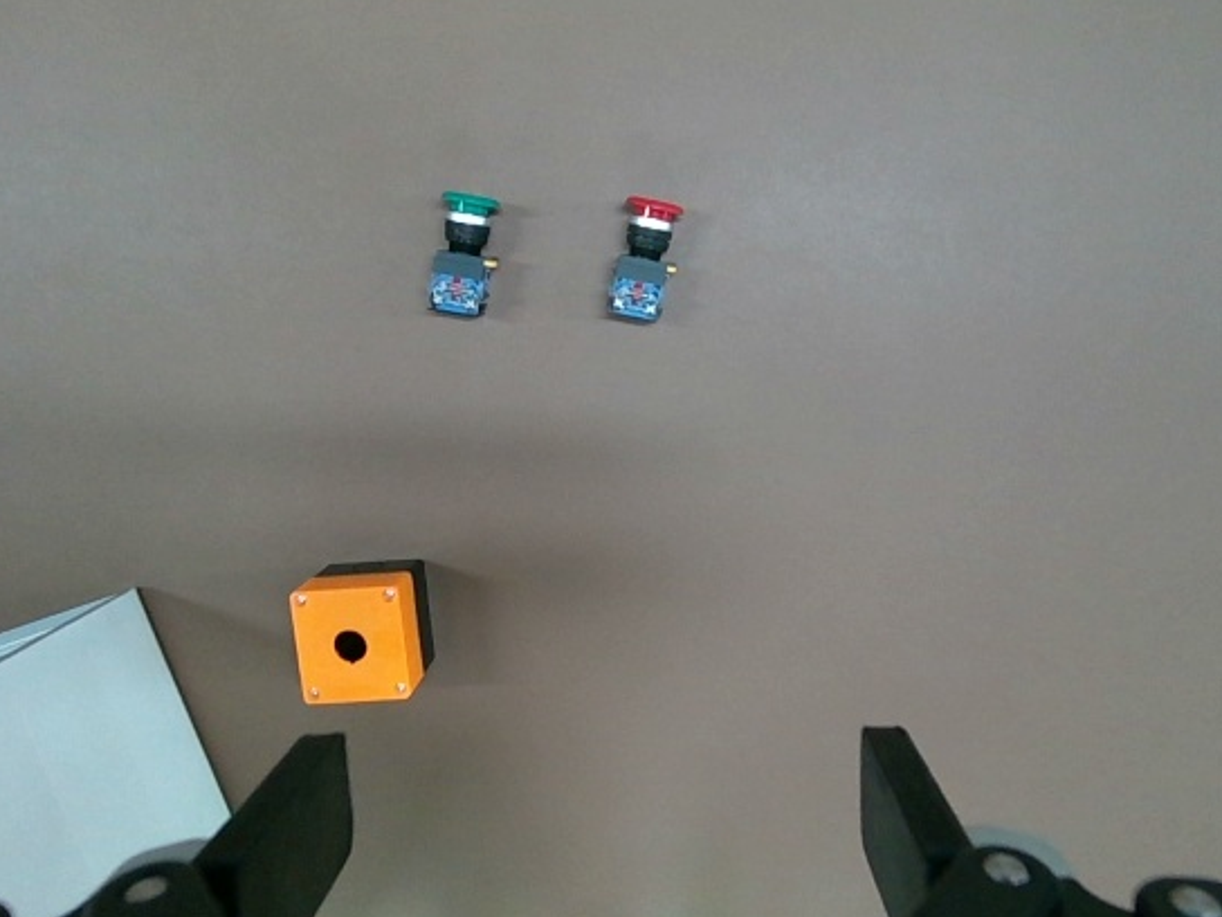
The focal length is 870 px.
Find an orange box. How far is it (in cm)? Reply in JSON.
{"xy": [360, 614], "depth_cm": 56.5}
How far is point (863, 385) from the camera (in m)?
0.602
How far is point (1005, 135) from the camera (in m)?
0.576
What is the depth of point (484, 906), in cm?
66.5
